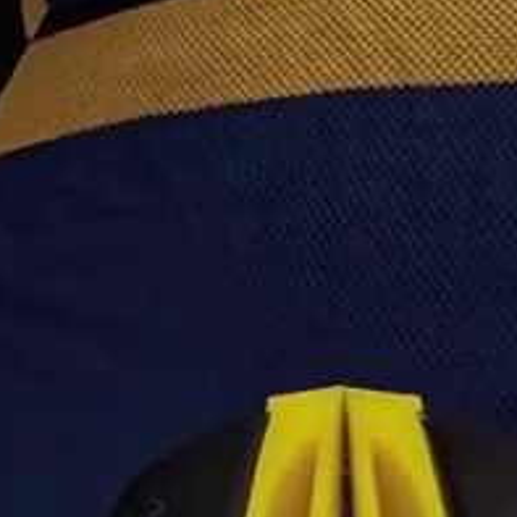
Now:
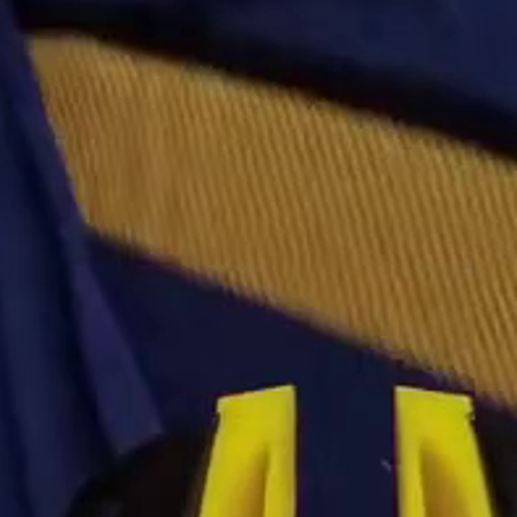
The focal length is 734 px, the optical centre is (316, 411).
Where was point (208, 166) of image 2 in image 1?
[406, 12]
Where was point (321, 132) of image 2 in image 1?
out of view
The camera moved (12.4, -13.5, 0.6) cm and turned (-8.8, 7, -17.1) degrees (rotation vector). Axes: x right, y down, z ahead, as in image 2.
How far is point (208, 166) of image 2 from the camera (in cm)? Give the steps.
Match in image 1: (406, 12)
Lens distortion: too large to triangulate
Depth by eye: about 32.2 cm
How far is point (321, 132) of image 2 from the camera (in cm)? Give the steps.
Match in image 1: out of view, so can't triangulate
Depth by eye: about 31.2 cm
